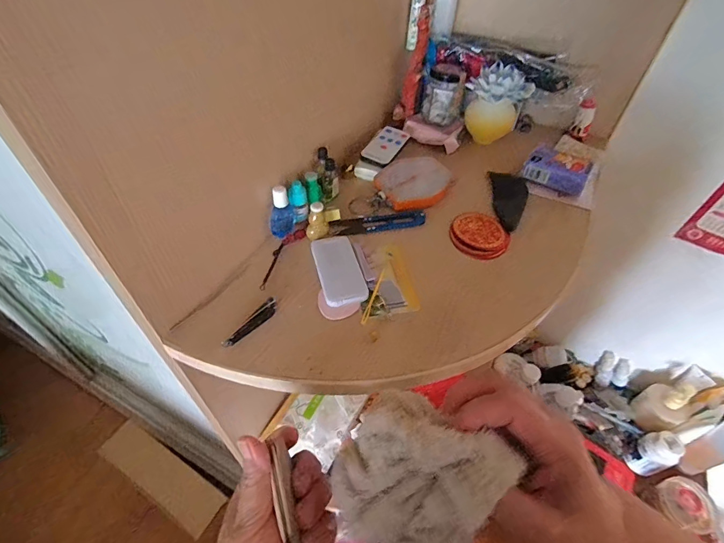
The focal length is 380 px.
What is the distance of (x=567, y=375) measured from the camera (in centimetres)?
79.0

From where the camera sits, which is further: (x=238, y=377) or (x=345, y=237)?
(x=345, y=237)

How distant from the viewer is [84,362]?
1191mm

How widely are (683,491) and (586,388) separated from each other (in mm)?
230

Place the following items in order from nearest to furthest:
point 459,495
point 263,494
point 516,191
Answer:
point 459,495
point 263,494
point 516,191

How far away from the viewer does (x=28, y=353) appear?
1561mm

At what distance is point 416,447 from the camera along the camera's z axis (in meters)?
0.21

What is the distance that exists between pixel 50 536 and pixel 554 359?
4.168ft

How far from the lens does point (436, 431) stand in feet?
0.69

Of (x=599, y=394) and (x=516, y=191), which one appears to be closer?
(x=516, y=191)

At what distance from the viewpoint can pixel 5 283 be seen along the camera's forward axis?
950mm

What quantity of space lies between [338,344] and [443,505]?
5.82 inches

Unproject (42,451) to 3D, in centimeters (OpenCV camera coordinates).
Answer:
(-85.5, 48.2, 101.6)

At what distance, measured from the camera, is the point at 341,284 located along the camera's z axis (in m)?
0.35

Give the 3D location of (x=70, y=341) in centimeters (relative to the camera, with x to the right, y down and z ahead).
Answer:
(-87.6, 21.0, 113.9)

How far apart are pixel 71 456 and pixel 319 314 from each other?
111.5 centimetres

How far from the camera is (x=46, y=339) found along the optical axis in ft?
3.60

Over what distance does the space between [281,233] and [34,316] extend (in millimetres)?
1050

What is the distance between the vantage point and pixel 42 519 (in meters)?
0.94

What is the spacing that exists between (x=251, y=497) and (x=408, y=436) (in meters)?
0.11

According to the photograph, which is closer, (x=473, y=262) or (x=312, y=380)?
(x=312, y=380)

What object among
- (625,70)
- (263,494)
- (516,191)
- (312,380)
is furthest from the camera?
(625,70)

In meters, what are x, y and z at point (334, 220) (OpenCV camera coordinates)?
(-0.031, -0.056, 0.419)
